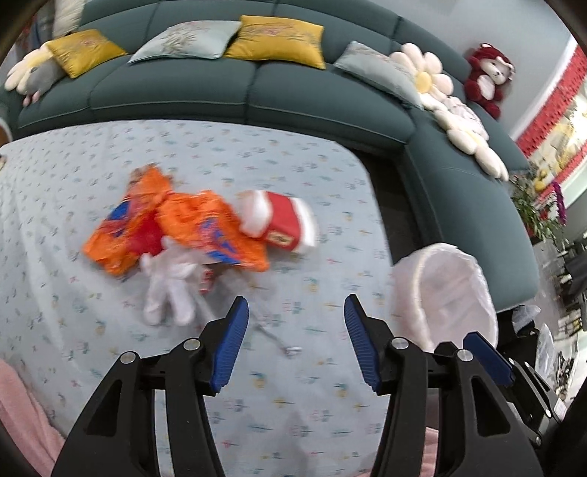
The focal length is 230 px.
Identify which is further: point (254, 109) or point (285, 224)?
point (254, 109)

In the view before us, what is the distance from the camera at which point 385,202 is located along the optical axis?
3.551 feet

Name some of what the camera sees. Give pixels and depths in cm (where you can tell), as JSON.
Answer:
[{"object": "red teddy bear", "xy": [487, 77]}, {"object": "pink cloth", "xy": [18, 415]}, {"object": "crumpled white plastic bag", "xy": [169, 288], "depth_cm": 21.0}, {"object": "light blue tablecloth", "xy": [70, 296]}, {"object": "orange wrapper", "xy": [175, 228], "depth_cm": 19.6}]

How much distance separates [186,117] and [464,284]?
0.99 metres

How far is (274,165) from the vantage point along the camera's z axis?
0.38 metres

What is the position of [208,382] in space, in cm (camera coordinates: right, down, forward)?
(-2.9, 4.9, 6.3)

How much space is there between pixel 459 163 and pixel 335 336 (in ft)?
2.83

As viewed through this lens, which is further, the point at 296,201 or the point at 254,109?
the point at 254,109

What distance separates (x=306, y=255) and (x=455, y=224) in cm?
57.8

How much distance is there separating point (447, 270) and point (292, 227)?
1.142 feet

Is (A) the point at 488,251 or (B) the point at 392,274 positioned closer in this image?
(B) the point at 392,274

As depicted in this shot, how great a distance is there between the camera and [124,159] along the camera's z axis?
0.31 metres

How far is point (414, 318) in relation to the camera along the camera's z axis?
10.29 inches

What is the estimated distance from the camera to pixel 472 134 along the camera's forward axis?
2.744ft

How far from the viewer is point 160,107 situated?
640 mm

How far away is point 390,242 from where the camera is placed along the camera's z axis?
3.136 feet

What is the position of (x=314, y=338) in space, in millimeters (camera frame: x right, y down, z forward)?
(24, 117, 251)

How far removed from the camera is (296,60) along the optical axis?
2.468 feet
